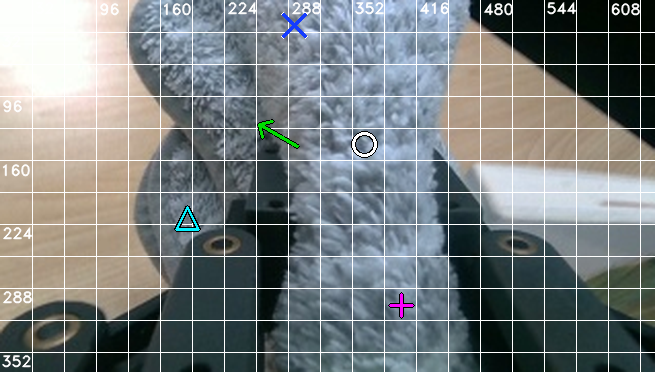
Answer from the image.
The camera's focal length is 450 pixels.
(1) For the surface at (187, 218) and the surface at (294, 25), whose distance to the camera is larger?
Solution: surface at (187, 218)
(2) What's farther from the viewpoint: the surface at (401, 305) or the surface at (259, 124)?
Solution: surface at (259, 124)
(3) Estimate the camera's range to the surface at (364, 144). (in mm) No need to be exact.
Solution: 79
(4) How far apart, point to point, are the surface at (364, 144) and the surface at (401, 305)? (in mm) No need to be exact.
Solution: 28
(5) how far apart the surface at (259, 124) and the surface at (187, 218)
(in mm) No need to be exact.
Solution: 39
